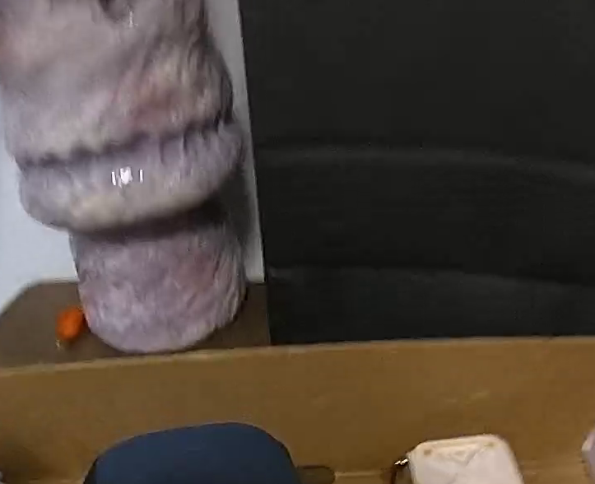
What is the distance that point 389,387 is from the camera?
9.51 inches

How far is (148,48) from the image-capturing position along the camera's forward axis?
0.281m

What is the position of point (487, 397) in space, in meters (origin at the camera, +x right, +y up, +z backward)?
(0.081, -0.062, -0.243)

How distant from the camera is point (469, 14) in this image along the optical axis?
246 mm

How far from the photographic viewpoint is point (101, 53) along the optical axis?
271 mm

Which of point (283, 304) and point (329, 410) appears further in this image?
point (283, 304)

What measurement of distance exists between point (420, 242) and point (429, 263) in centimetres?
1.2

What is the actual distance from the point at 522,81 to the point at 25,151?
0.791 ft

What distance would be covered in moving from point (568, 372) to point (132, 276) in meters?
0.235

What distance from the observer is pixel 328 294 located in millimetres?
313

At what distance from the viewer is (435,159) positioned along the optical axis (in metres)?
0.276

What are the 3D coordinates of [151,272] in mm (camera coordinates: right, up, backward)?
(-82, -16, -340)

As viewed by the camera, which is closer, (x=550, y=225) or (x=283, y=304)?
(x=550, y=225)

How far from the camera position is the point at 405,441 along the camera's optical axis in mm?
253

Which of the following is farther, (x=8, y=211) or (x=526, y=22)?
(x=8, y=211)

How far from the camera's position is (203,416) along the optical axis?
0.818 feet

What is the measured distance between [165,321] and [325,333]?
0.321ft

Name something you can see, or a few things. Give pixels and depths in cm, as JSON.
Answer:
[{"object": "cream pouch", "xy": [471, 479], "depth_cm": 21.3}, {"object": "open cardboard box", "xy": [281, 380], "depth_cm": 24.2}]
